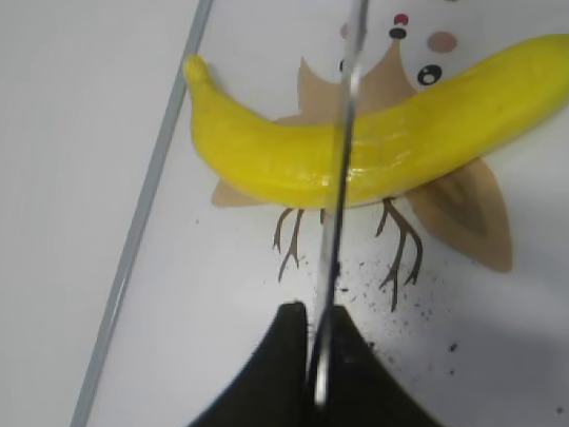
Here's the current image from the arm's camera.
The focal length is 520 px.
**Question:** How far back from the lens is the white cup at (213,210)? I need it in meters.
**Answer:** No white cup visible

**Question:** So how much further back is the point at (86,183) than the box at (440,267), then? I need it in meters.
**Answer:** Not found

